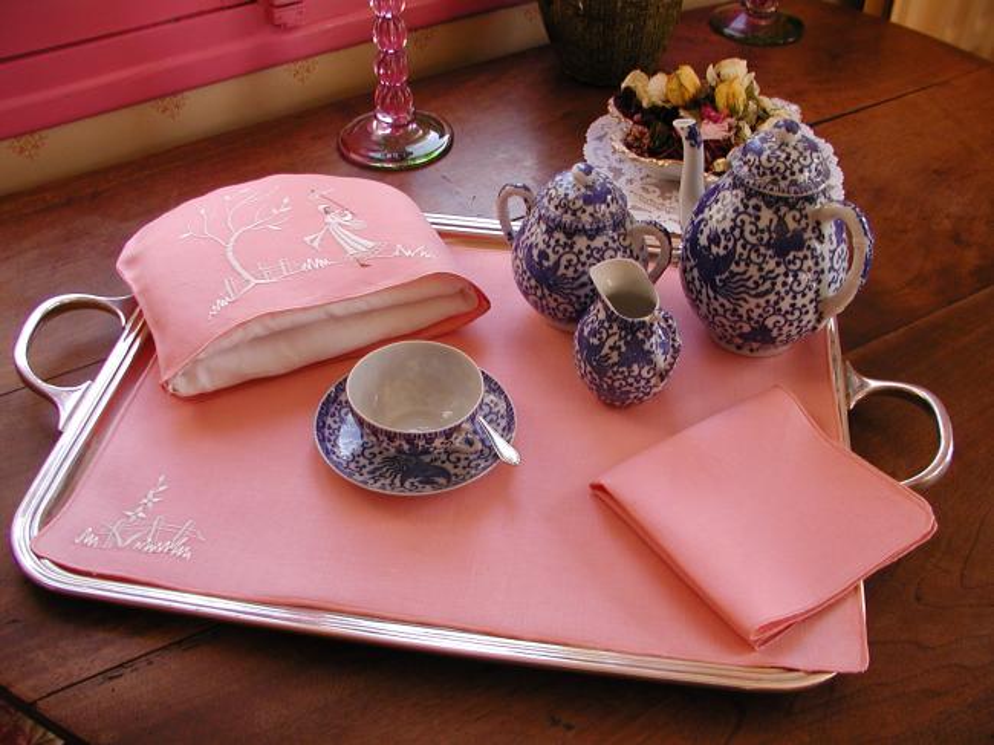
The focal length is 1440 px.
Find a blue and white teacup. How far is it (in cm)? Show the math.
Pixel: (418, 396)
Opposite edges: (346, 381), (477, 410)
Size in the image = √((477 - 346)² + (410 - 381)²) = 134 px
True size ≈ 9.5 cm
Depth = focal length × true size / size in the image = 1440 × 9.5 / 134 = 102.1 cm
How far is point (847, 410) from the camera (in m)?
1.031
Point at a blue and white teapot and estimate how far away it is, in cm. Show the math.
Pixel: (766, 239)
Opposite edges: (757, 135), (779, 352)
Size in the image = √((779 - 757)² + (352 - 135)²) = 218 px
True size ≈ 15.2 cm
Depth = focal length × true size / size in the image = 1440 × 15.2 / 218 = 100.4 cm
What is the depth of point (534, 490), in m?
0.969
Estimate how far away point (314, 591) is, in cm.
89.9
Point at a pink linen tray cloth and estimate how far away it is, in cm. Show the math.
Pixel: (456, 537)
Opposite edges: (71, 494), (860, 598)
Size in the image = √((860 - 71)² + (598 - 494)²) = 796 px
True size ≈ 52.5 cm
Depth = focal length × true size / size in the image = 1440 × 52.5 / 796 = 95.0 cm
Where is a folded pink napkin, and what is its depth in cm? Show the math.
Pixel: (766, 513)
Opposite edges: (595, 482), (922, 540)
Size in the image = √((922 - 595)² + (540 - 482)²) = 332 px
True size ≈ 21.6 cm
Depth = focal length × true size / size in the image = 1440 × 21.6 / 332 = 93.7 cm
